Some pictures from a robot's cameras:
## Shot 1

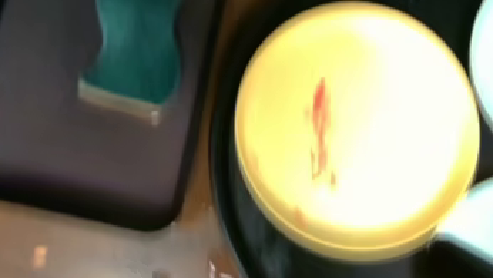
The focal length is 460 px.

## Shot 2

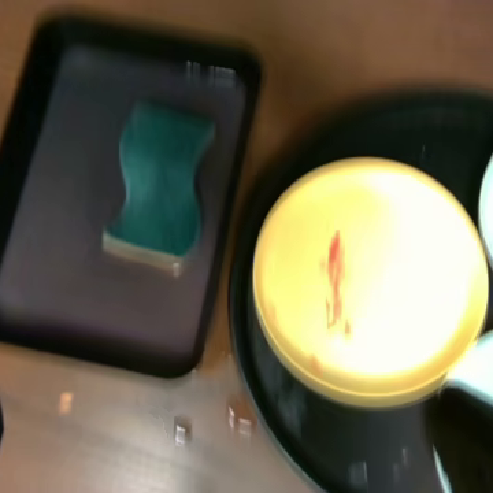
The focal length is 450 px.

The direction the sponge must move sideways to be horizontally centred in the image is right.
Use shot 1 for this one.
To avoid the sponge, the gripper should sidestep right.
